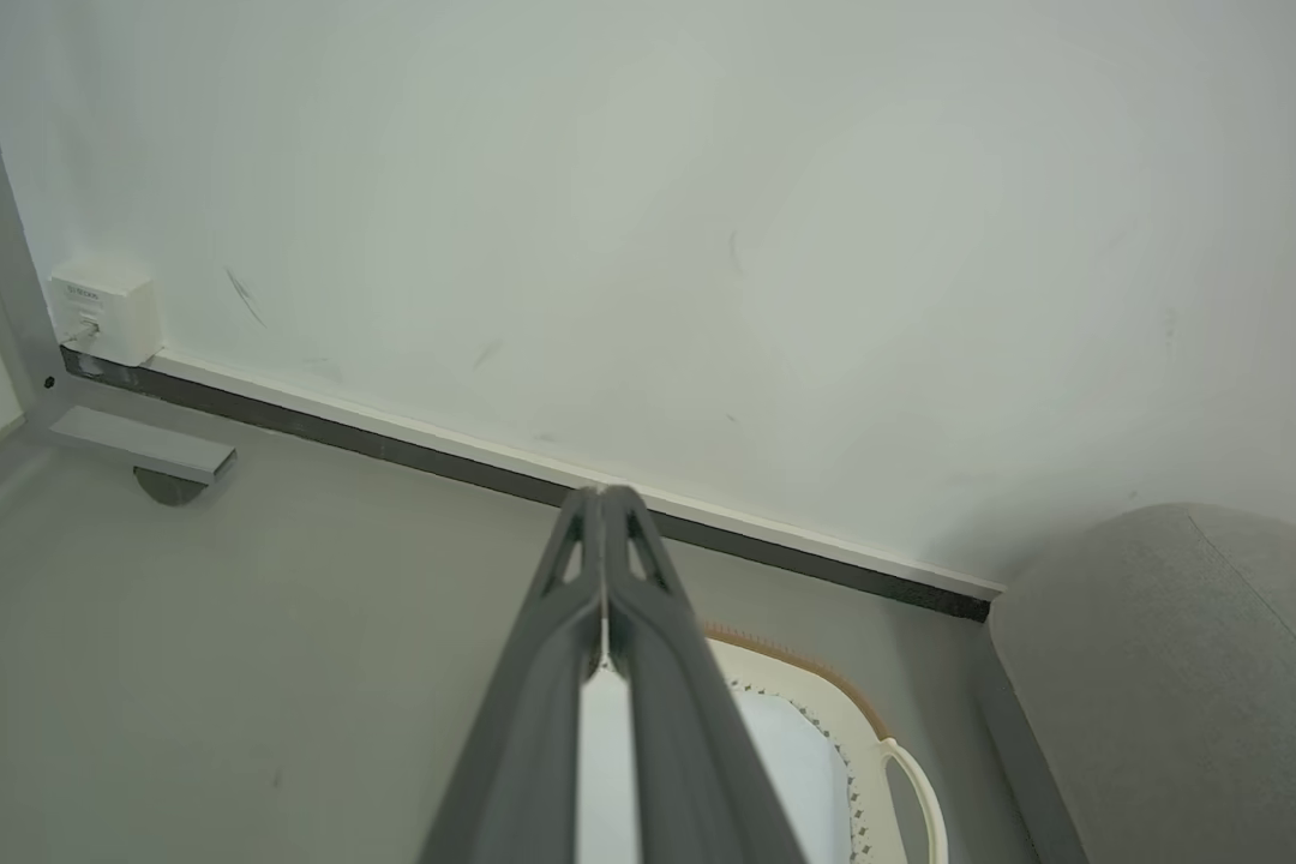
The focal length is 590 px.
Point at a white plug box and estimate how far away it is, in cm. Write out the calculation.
Pixel: (101, 292)
Opposite edges: (105, 262), (105, 359)
Span in pixels = 359 - 262 = 97 px
Real span: about 10.2 cm
Depth = focal length * real span / span in pixels = 590 * 10.2 / 97 = 62.0 cm
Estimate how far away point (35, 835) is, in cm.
38.2
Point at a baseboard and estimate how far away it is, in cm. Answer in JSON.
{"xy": [277, 406], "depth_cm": 68.8}
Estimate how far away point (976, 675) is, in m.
0.665
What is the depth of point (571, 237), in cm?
54.4
